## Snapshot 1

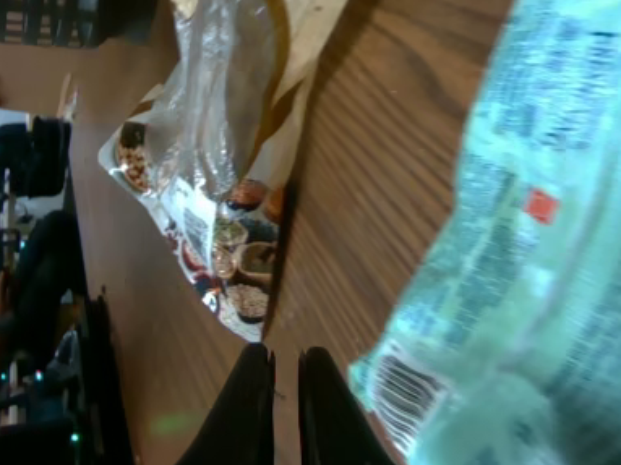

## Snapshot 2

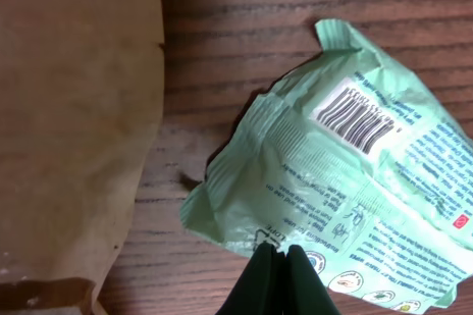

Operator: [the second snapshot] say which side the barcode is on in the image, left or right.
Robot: right
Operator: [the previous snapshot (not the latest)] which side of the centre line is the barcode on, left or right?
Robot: right
